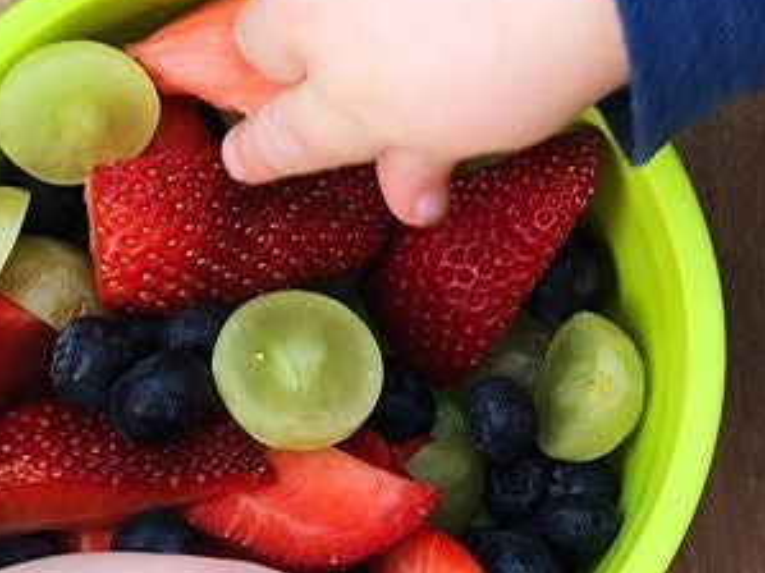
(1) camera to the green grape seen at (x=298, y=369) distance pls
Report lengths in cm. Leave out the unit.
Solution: 44.0
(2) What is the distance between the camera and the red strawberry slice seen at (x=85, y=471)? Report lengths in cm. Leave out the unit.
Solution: 45.0
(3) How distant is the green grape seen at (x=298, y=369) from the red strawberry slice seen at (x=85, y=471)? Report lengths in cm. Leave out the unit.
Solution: 3.4
